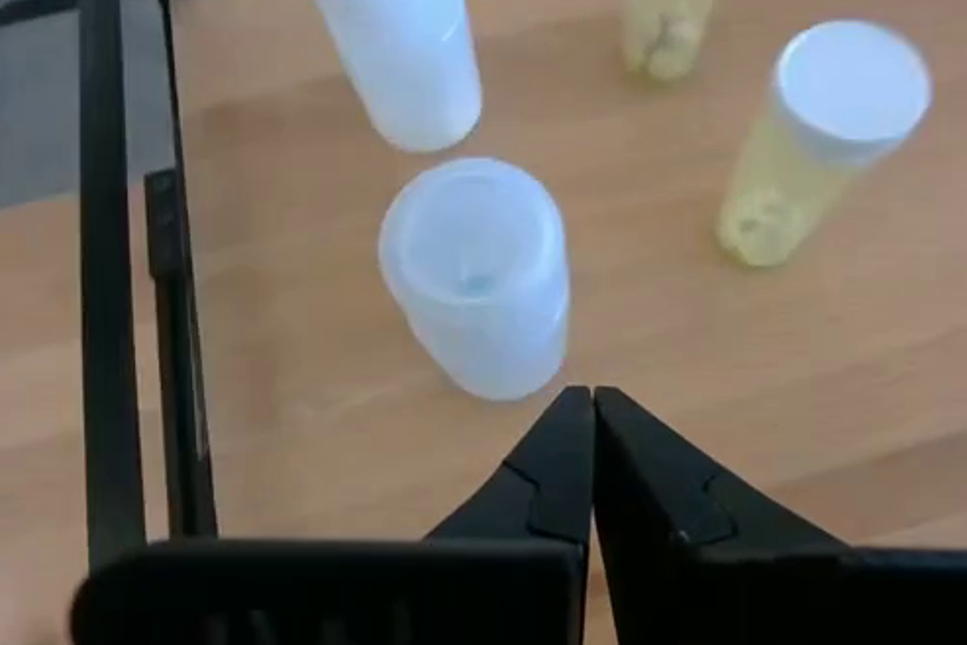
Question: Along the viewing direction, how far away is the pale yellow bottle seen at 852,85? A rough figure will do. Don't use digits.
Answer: eleven centimetres

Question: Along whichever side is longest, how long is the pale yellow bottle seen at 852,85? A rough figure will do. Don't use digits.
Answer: six centimetres

